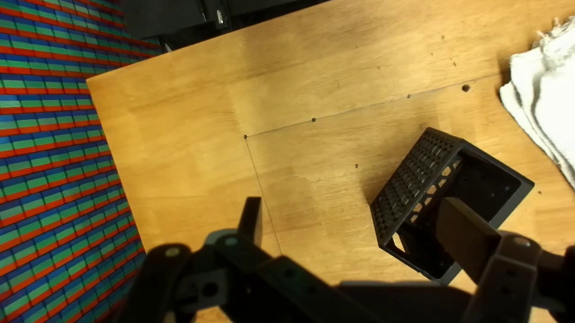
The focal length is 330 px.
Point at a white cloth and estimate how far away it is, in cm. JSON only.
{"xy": [537, 94], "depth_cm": 39.2}
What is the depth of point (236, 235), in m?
0.12
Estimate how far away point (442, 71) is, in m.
0.42
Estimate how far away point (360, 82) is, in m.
0.44
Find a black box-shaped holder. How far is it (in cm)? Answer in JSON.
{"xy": [474, 176], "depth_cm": 39.3}
